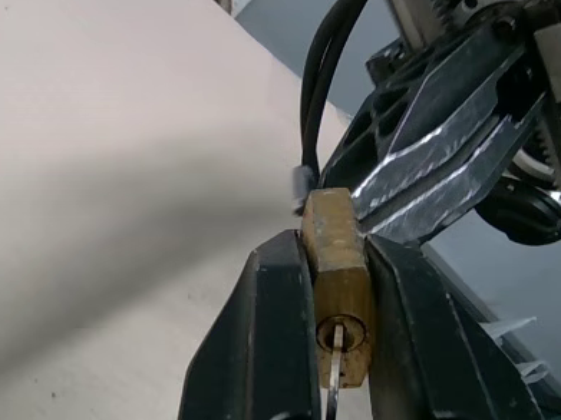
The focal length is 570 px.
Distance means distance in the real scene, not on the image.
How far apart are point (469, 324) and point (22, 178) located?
0.255 m

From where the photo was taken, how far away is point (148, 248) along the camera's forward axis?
0.305 metres

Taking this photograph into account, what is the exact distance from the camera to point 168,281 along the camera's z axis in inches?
11.76

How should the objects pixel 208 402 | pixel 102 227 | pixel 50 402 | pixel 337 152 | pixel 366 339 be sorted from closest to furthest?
1. pixel 208 402
2. pixel 366 339
3. pixel 337 152
4. pixel 50 402
5. pixel 102 227

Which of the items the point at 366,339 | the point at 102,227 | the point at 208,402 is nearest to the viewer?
the point at 208,402

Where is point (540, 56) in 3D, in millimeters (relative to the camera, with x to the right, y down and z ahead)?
(61, -36, 131)

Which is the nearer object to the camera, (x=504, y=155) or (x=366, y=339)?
(x=366, y=339)

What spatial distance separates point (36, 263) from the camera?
0.251 metres

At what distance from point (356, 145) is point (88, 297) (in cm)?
18.3

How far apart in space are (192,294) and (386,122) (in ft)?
0.687

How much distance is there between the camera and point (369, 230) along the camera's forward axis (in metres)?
0.106

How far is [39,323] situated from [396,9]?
185 mm

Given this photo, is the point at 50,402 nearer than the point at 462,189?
No

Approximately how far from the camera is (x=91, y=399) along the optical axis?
226mm

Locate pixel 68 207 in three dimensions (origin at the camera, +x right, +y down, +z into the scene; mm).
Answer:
(-107, -1, 285)

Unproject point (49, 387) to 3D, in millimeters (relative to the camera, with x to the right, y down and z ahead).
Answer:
(-90, 69, 217)

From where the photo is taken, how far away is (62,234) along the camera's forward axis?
0.889 ft

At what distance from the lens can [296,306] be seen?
7.4cm

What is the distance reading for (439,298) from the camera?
7.7 cm

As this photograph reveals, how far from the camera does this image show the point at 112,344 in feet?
0.819

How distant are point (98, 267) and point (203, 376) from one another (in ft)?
0.723

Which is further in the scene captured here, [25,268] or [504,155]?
[25,268]
